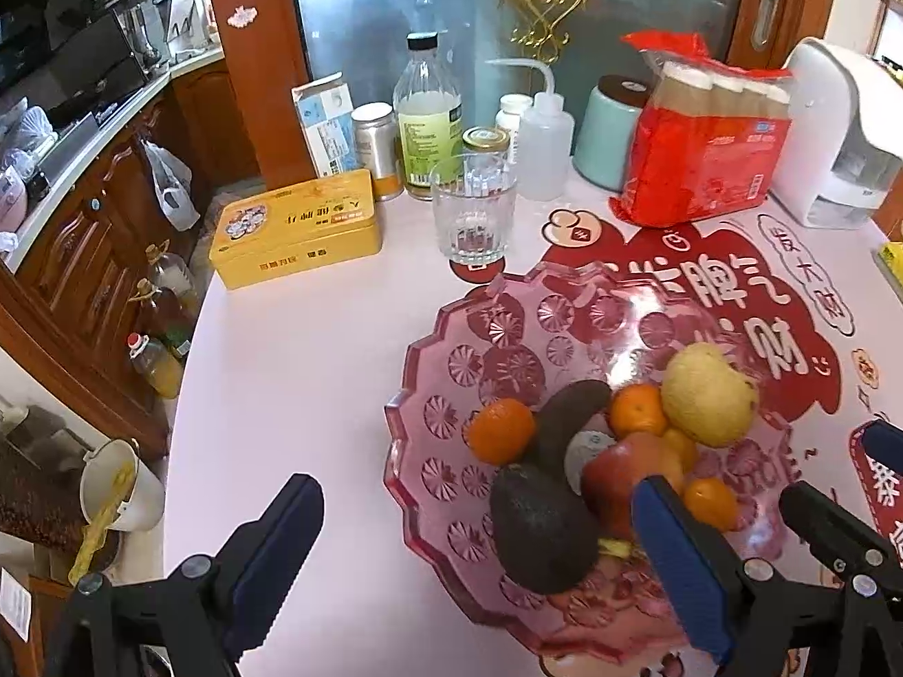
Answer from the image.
Question: Placing ten identical items end to end, which would make the longer row: ten of the yellow box located at [312, 223] or the small orange located at [503, 426]?
Answer: The yellow box.

Question: The arm must reach the small orange located at [503, 426], starting from the round orange fruit located at [710, 500]; which direction across the image is that, right or left?
Answer: Left.

Question: If I push the round orange fruit located at [710, 500] from its right side, will it move toward the centre or away from the centre of the photo?
Answer: Toward the centre.

Question: Looking from the camera, where would a wedge on the apple located at [641, 457] stop it from drifting sideways into the small orange located at [503, 426], left or right?
Answer: Left.

